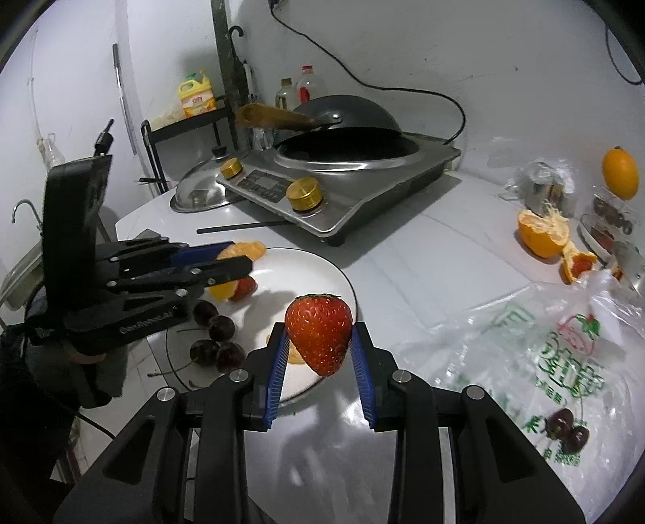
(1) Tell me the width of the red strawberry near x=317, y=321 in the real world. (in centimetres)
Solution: 2.9 cm
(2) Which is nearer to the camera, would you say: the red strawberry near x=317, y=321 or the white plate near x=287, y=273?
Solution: the red strawberry
